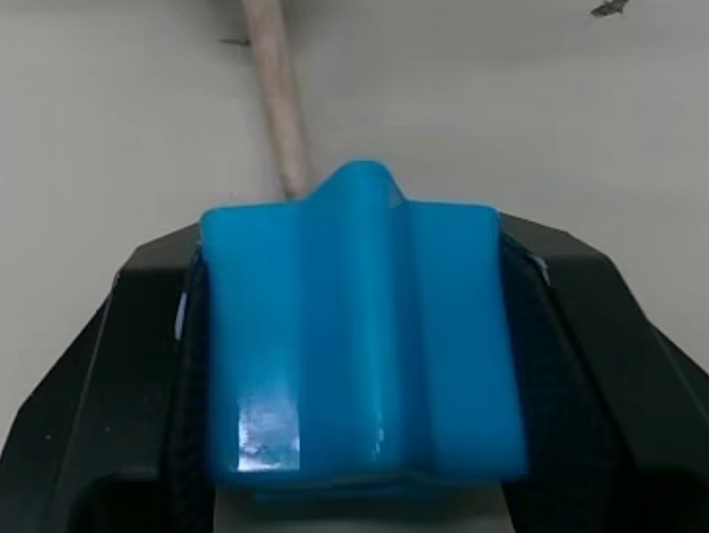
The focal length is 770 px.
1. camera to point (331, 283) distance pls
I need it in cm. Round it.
Around 8 centimetres.
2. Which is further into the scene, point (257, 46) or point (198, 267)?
I think point (257, 46).
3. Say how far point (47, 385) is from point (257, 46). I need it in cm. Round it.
Somewhere around 5 centimetres.
